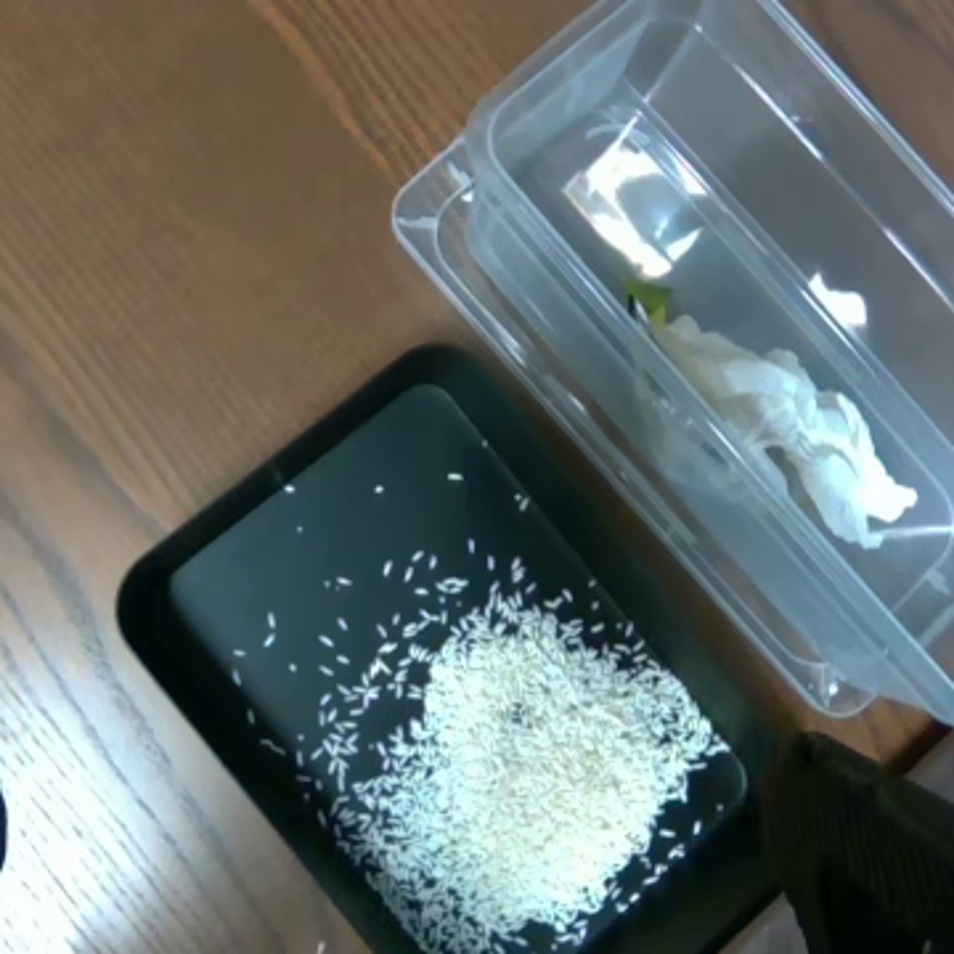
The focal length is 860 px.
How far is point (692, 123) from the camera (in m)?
0.40
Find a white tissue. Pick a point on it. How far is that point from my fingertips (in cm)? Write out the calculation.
Where the fingertips would meet: pixel (368, 783), depth ≈ 9.5 cm
White tissue: pixel (791, 420), depth ≈ 35.8 cm
Forward = object depth − fingertip depth = 35.8 − 9.5 = 26.3 cm
Right of the fingertips ≈ 17.4 cm
Down from the fingertips ≈ -5.8 cm
Distance = √(forward² + right² + down²) = √(26.3² + 17.4² + (-5.8)²) = 32.1 cm
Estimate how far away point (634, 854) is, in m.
0.39
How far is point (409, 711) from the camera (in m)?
0.39
